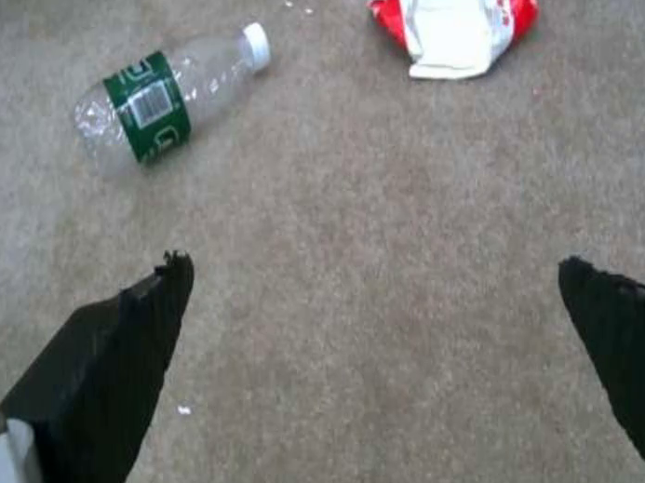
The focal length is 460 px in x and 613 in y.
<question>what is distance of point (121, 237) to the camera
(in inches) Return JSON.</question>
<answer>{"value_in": 16.2}</answer>
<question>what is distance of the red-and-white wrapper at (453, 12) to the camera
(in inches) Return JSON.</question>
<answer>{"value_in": 16.6}</answer>
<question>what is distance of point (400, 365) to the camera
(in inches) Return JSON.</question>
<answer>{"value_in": 12.1}</answer>
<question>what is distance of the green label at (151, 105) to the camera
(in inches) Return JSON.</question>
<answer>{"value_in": 16.0}</answer>
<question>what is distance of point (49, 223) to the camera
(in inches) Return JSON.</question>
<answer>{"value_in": 17.3}</answer>
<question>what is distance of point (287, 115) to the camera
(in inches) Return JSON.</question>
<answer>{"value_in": 17.6}</answer>
